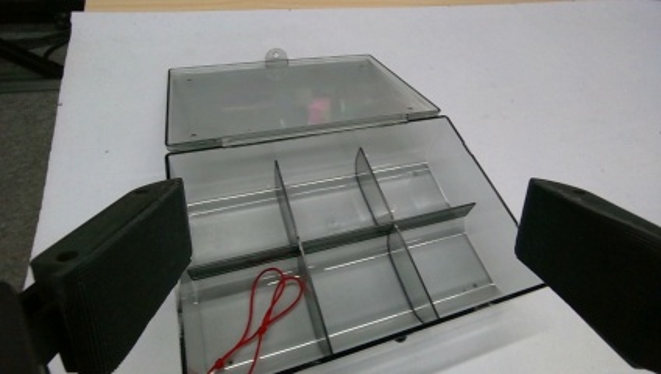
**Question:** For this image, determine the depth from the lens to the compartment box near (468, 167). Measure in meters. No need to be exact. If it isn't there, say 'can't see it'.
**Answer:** About 0.22 m

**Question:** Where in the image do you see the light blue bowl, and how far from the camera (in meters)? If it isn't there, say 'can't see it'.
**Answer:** can't see it

